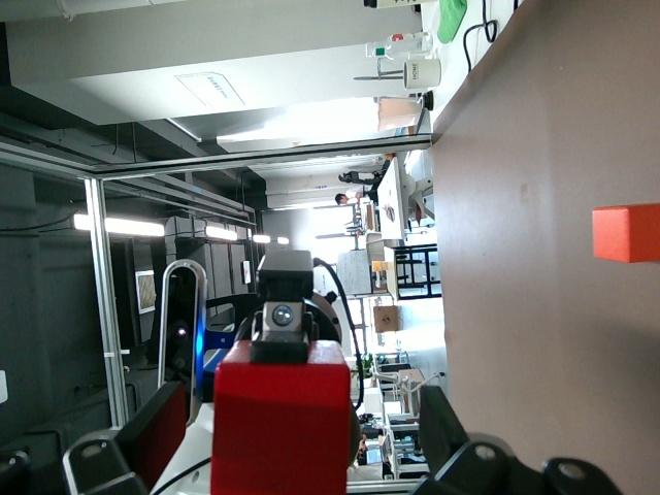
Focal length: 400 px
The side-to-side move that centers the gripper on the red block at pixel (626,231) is 269mm to the right.
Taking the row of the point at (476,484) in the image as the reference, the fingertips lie above it.
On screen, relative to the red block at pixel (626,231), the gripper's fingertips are lower.
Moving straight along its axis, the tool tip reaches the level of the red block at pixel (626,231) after 186mm.
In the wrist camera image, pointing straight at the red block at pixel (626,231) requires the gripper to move up.
